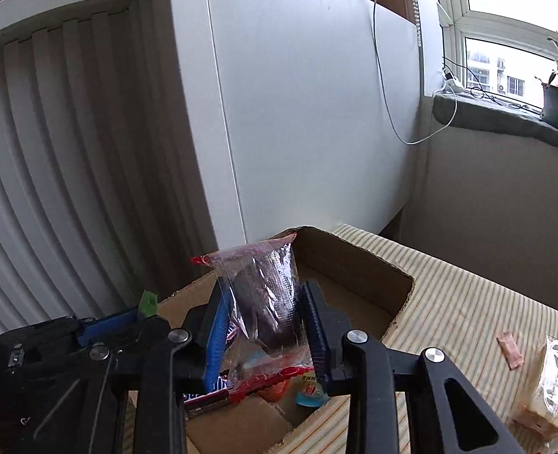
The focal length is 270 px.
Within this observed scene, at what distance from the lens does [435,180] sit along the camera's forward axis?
66.5 centimetres

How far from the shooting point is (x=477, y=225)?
23.90 inches

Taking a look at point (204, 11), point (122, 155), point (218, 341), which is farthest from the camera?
point (122, 155)

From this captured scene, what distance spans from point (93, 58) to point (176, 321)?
1.033 feet

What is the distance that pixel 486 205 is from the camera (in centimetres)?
56.3

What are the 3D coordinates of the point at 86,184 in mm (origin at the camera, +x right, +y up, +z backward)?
(-234, 50, -258)

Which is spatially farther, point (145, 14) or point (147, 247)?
point (147, 247)

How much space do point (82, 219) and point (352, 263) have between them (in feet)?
1.10

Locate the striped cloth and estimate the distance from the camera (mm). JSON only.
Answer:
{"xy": [455, 300], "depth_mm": 270}

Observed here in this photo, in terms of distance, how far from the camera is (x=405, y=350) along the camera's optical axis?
9.12 inches

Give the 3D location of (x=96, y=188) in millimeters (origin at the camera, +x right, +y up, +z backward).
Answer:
(-226, 47, -268)

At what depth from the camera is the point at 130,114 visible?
0.869 feet

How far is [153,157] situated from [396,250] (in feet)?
1.18

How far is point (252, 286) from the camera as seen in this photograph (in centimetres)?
10.9

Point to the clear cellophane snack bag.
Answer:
(265, 304)

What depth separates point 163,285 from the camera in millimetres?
389

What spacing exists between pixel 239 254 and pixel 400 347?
0.22 metres

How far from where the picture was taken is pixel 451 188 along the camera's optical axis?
635 mm

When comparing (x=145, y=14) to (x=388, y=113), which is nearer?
(x=145, y=14)
